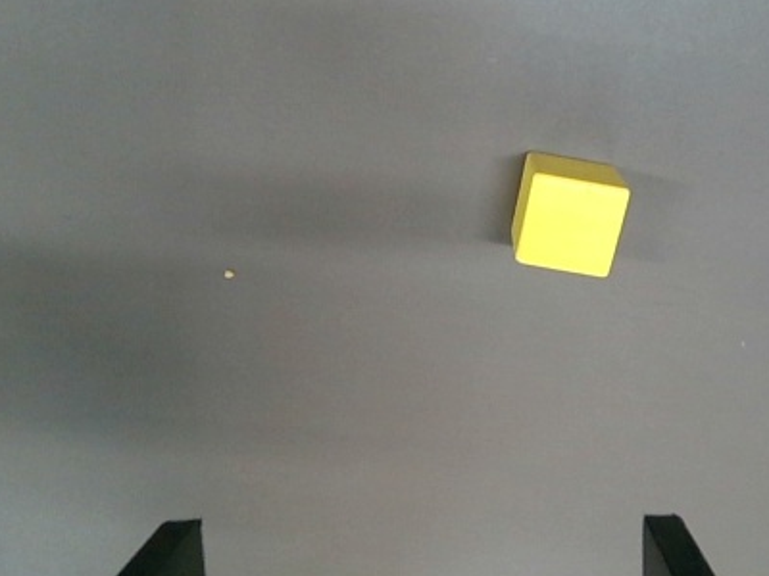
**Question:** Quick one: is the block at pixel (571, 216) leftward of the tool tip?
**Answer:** no

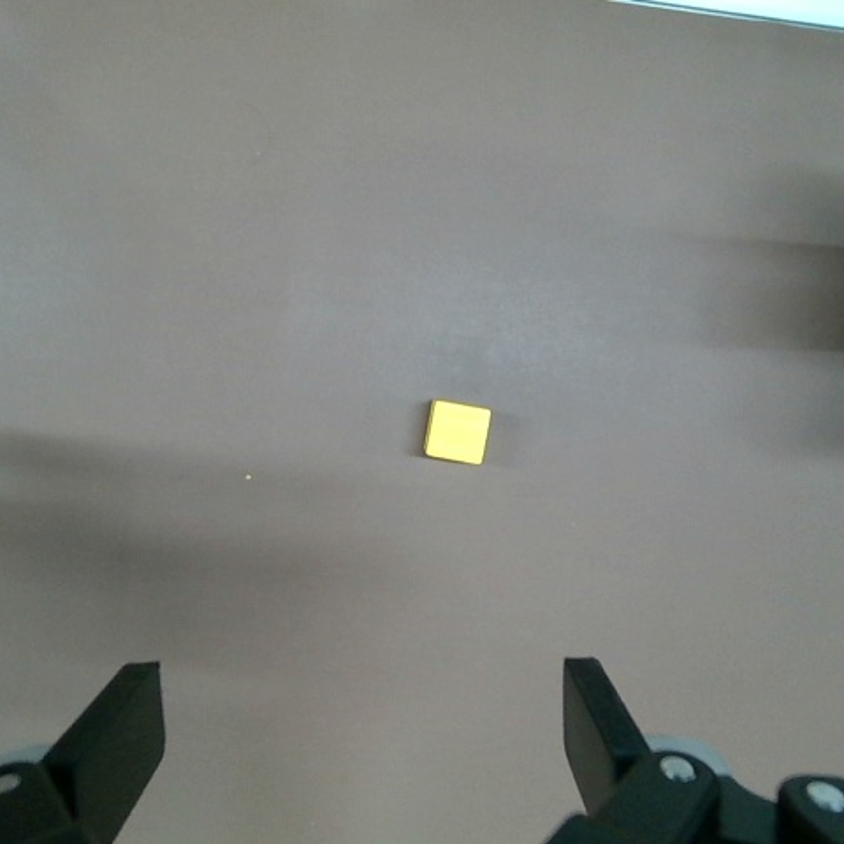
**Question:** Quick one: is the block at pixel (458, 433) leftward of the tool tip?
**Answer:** no

